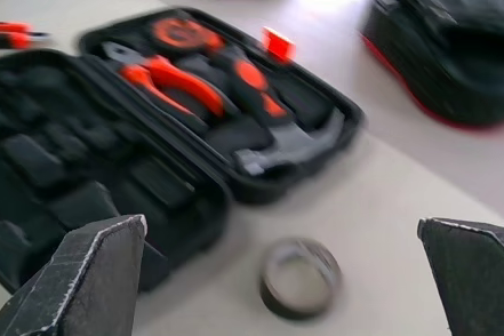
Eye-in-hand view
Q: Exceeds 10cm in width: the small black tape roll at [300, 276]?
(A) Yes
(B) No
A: (B)
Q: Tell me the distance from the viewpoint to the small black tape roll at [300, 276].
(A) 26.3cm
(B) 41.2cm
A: (A)
